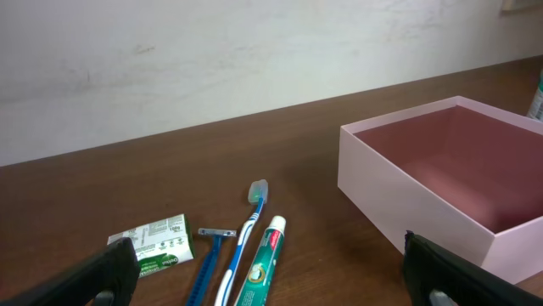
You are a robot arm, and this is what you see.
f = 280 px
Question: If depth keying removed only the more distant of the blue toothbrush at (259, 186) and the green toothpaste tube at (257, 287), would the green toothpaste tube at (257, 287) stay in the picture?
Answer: yes

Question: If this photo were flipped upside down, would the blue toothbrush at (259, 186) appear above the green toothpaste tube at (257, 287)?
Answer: no

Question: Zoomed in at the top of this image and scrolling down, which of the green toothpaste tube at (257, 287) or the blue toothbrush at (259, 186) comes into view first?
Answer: the blue toothbrush

